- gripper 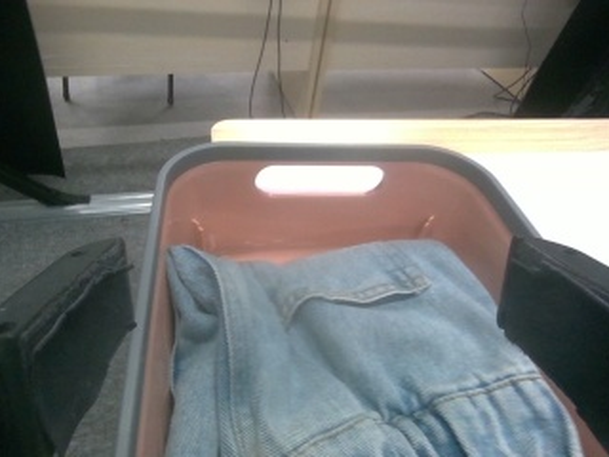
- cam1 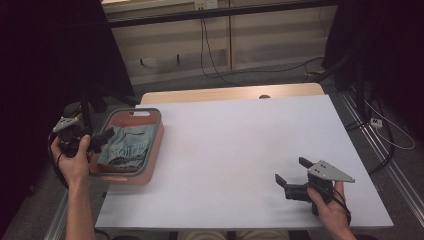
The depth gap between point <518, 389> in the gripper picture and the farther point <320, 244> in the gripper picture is 123mm.
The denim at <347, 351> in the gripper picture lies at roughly 190mm from the camera.
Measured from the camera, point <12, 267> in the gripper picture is 1008mm away.
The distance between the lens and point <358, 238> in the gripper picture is 303mm.
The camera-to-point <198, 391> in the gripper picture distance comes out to 169mm.
